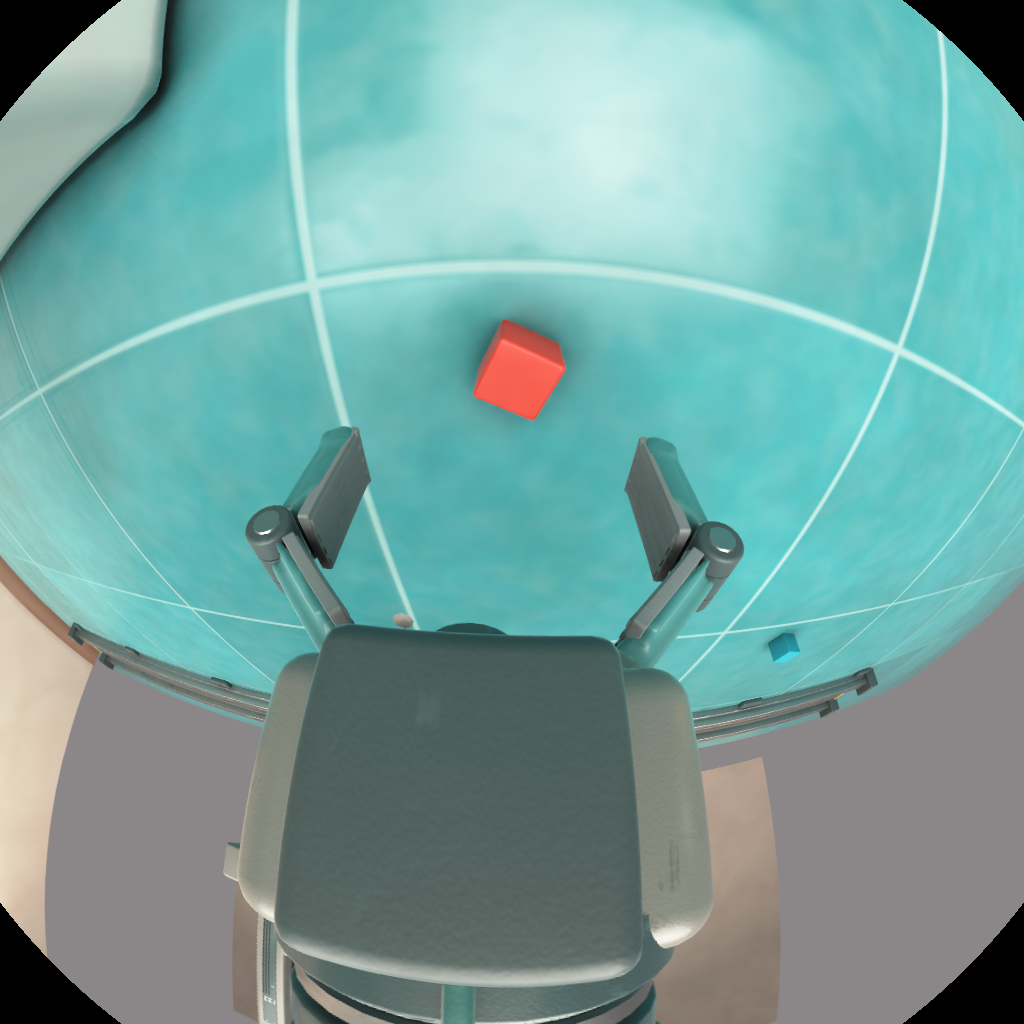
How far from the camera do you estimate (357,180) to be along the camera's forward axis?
13.1 cm

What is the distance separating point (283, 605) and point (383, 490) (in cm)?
26.7

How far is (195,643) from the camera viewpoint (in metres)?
0.58

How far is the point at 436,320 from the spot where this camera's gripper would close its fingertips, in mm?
107

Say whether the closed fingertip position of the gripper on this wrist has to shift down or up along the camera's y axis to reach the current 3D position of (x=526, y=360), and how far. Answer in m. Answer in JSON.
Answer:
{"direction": "up", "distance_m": 0.051}

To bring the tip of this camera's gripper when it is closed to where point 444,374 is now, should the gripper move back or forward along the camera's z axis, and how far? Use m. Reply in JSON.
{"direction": "forward", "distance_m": 0.079}

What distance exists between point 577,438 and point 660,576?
5.93 inches

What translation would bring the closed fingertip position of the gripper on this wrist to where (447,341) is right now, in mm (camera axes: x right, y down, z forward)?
(-31, -75, 65)

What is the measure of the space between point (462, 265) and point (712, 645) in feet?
1.77

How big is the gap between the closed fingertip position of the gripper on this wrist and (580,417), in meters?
0.12

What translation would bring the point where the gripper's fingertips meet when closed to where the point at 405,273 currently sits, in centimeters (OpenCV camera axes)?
(-5.0, -10.4, 3.6)

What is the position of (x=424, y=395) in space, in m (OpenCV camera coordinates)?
(-0.053, -0.071, 0.224)

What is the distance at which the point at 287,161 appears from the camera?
11.6 cm

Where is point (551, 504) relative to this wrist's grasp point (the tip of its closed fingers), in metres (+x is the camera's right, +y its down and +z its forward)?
(0.034, 0.014, 0.153)

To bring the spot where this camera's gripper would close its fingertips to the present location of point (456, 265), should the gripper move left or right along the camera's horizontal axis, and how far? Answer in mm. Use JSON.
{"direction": "left", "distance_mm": 23}

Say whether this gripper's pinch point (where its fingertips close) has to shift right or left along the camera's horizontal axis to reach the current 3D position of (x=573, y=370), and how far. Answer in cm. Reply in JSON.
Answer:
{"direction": "right", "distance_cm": 4.0}

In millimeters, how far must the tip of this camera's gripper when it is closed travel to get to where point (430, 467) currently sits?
139

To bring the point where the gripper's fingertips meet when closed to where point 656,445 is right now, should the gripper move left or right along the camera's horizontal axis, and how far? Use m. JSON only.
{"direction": "right", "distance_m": 0.053}

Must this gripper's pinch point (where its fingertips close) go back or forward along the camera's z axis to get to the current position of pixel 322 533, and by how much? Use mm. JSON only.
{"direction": "back", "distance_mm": 33}

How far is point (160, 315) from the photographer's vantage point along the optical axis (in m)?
0.16
